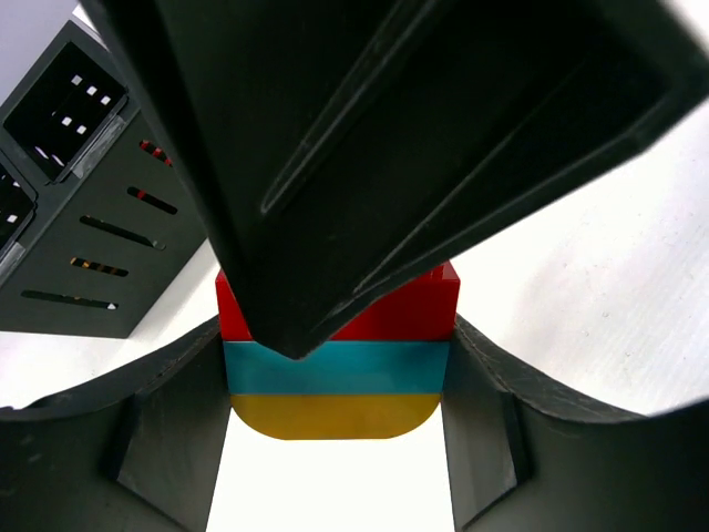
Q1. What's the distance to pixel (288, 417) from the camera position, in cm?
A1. Approximately 13.0 cm.

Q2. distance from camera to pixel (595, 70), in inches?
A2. About 1.7 in from the camera.

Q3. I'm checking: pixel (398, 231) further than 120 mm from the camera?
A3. no

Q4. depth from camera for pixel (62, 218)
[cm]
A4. 26.3 cm or so.

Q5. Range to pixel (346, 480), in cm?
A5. The camera is 30.4 cm from pixel (346, 480).

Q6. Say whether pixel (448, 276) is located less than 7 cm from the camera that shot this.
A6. no

